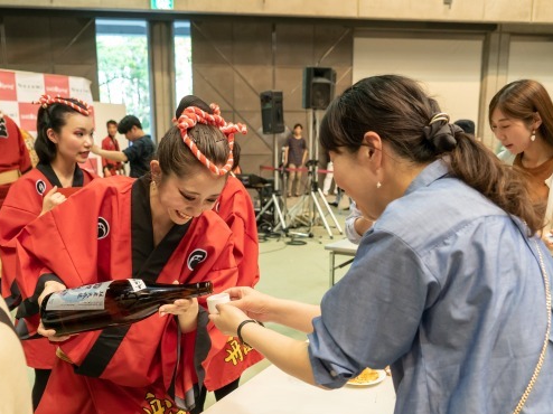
Which one is less deep in the scene, the gold chain strap at pixel (532, 378) or the black sake bottle at pixel (111, 303)? gold chain strap
What's the camera's distance to the spot at pixel (140, 243)? Give it in meters. Just the number. 1.92
Tell which is farther away: the spot at pixel (550, 330) or the red happi coat at pixel (113, 357). red happi coat at pixel (113, 357)
How far into the scene is the spot at pixel (185, 251), counting from the camera? Give it in meters. Just the number. 1.96
How far do you reckon the black sake bottle at pixel (111, 303) is from the red happi coat at pixel (113, 357)? Give it in meters. Just the number. 0.16
Compute the depth of the spot at pixel (24, 197) in camera coordinates. Give it in meters. Just the number. 2.50
